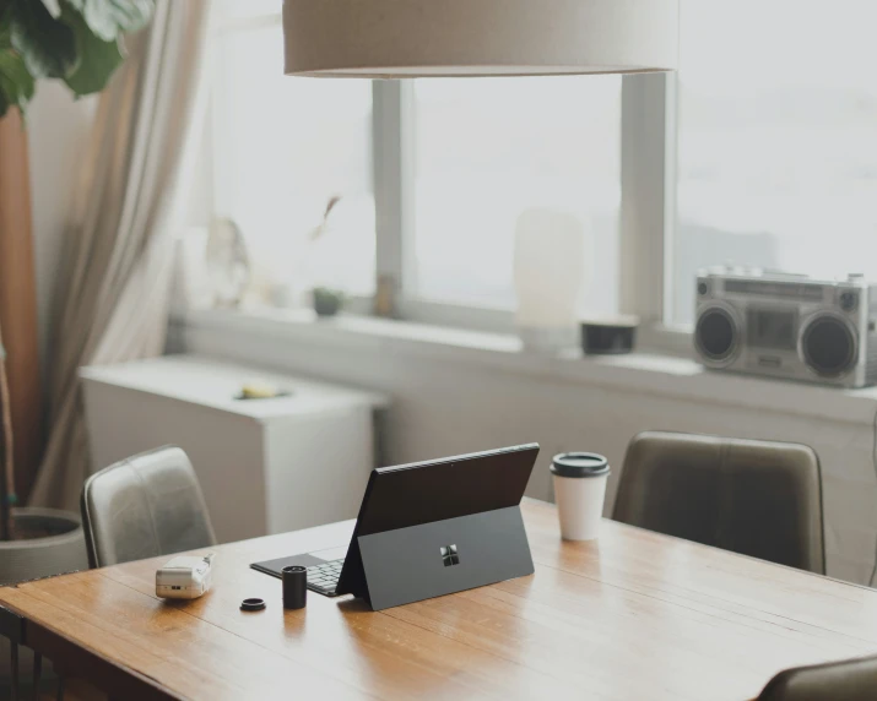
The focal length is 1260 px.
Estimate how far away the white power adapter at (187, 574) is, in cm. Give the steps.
Endpoints: (155, 576), (211, 576)
True span ≈ 8.5 cm
Apparent span = 211 - 155 = 56 px
Depth = focal length · true span / apparent span = 1260 · 8.5 / 56 = 191.2 cm
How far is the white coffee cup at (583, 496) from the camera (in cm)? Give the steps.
Endpoints: (579, 452), (579, 541)
True span ≈ 15.5 cm
Apparent span = 541 - 452 = 89 px
Depth = focal length · true span / apparent span = 1260 · 15.5 / 89 = 219.4 cm
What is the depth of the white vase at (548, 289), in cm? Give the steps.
Endpoints: (552, 209), (544, 351)
True span ≈ 35.4 cm
Apparent span = √((552 - 544)² + (351 - 209)²) = 142 px
Depth = focal length · true span / apparent span = 1260 · 35.4 / 142 = 314.1 cm
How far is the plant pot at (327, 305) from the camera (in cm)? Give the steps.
Endpoints: (313, 305), (341, 305)
True span ≈ 8.7 cm
Apparent span = 341 - 313 = 28 px
Depth = focal length · true span / apparent span = 1260 · 8.7 / 28 = 391.5 cm
